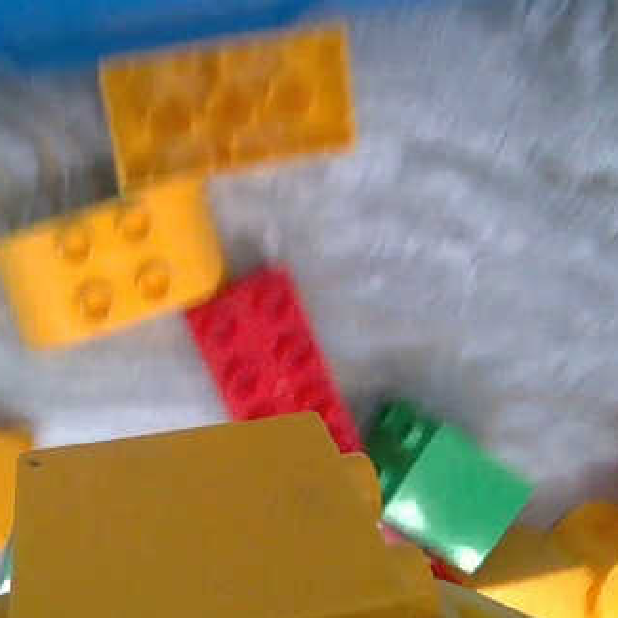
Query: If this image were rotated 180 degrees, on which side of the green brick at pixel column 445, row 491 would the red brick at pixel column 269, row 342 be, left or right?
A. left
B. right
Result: B.
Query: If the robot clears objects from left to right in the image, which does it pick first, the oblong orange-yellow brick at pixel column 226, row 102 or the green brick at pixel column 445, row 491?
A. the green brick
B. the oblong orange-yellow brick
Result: B.
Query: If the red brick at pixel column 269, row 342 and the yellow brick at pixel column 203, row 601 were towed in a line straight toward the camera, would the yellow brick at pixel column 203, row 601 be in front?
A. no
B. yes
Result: B.
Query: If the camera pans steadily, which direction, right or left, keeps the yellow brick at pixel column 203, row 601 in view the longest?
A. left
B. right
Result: A.
